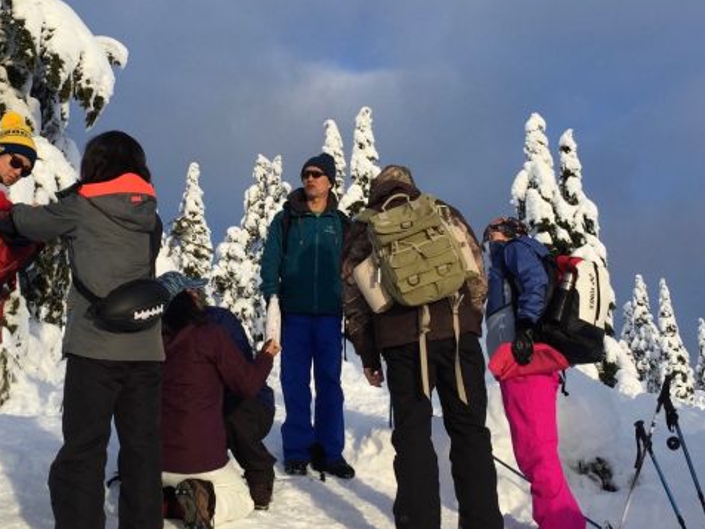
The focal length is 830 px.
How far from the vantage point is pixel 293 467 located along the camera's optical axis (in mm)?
7399

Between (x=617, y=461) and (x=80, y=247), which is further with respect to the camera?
(x=617, y=461)

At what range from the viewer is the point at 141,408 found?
4.68m

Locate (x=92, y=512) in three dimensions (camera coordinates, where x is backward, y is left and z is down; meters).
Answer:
(-4.42, 1.38, 1.31)

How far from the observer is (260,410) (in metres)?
6.39

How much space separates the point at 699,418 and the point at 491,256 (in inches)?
178

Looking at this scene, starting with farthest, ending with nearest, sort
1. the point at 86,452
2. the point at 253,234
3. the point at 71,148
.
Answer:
1. the point at 253,234
2. the point at 71,148
3. the point at 86,452

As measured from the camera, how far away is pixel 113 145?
15.1ft

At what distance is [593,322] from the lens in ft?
18.7

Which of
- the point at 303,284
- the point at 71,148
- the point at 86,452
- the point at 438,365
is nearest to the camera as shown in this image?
the point at 86,452

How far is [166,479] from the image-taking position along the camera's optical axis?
5.79 meters

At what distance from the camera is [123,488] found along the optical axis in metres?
4.67

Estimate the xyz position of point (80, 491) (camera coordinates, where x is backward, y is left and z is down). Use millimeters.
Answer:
(-4407, 1444, 1197)

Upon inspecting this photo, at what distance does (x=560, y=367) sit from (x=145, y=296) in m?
2.91

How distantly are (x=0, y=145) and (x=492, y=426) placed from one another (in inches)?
204

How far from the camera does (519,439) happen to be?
5.89 metres

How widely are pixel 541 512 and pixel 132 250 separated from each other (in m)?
3.20

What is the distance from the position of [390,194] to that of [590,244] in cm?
2651

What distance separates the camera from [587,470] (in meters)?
7.52

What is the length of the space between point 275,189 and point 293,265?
3849 centimetres

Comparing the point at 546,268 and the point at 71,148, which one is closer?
the point at 546,268

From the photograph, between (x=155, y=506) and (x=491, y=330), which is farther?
(x=491, y=330)

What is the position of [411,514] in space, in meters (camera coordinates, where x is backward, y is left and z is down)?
(-5.18, -0.35, 1.51)
